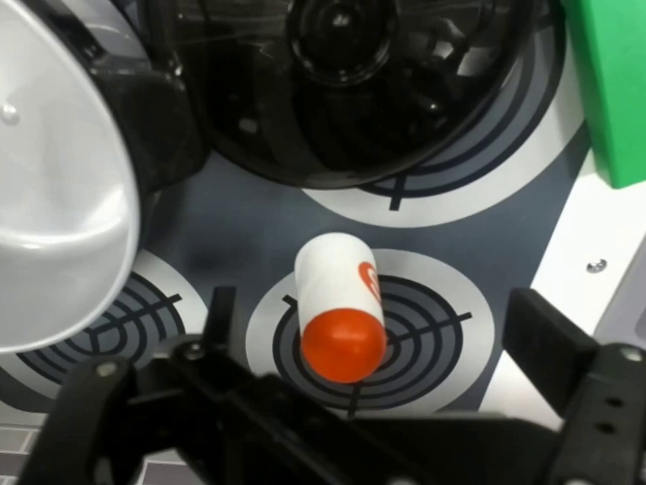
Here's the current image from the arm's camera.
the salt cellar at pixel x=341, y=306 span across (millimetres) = 31
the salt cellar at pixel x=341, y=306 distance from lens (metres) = 0.172
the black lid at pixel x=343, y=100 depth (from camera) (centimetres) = 16.4
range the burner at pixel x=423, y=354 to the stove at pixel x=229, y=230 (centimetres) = 11.7
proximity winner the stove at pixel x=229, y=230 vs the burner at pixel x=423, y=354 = stove
